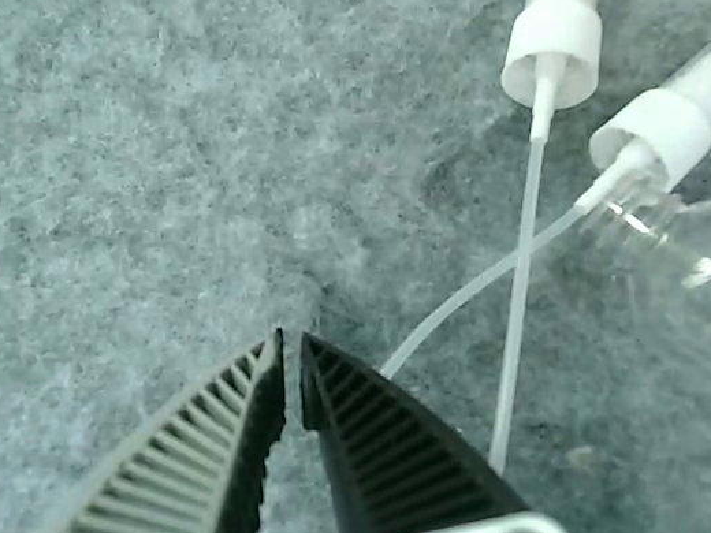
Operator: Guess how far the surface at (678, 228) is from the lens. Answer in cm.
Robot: 14.7 cm
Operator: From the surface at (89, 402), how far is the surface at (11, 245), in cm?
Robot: 4.4 cm
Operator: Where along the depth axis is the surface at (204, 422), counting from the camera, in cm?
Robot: 10.3 cm
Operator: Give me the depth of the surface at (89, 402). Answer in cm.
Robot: 14.2 cm
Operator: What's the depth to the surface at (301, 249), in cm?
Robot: 14.9 cm
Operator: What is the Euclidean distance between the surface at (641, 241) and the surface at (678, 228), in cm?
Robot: 0.9 cm
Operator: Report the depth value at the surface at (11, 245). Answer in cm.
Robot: 15.1 cm
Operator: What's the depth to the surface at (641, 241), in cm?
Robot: 14.7 cm
